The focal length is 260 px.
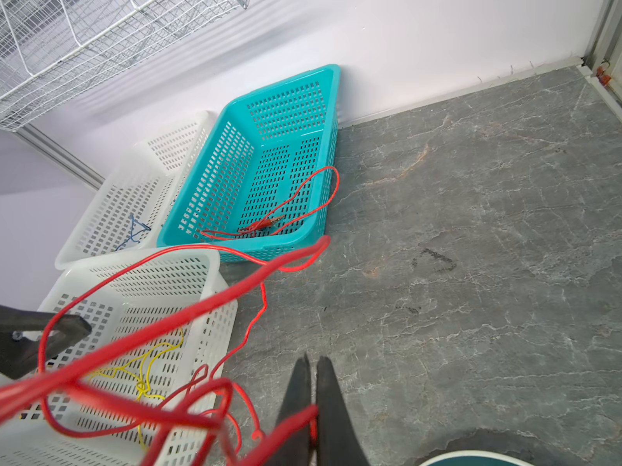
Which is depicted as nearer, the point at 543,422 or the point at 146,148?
the point at 543,422

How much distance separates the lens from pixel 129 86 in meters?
0.561

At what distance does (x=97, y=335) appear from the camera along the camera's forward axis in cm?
46.7

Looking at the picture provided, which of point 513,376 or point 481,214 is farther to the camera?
point 481,214

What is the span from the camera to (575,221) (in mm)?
287

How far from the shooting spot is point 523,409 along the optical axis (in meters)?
0.232

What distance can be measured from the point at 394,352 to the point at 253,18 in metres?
0.524

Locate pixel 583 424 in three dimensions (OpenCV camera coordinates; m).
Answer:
(0.219, 0.144, 0.215)

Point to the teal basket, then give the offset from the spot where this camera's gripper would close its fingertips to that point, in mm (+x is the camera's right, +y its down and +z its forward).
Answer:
(285, 86), offset (-48, -314, 402)

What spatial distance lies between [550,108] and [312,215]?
0.377 meters

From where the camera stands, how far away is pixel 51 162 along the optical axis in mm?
726

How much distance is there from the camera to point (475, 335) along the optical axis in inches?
10.71

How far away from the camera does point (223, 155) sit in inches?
20.36

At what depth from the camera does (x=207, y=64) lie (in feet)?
1.661

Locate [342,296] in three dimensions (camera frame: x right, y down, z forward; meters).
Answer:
(0.042, 0.078, 0.348)

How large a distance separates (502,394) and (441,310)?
8.3cm

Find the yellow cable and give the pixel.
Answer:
(143, 375)

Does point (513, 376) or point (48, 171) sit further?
point (48, 171)

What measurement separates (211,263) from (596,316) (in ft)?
1.284
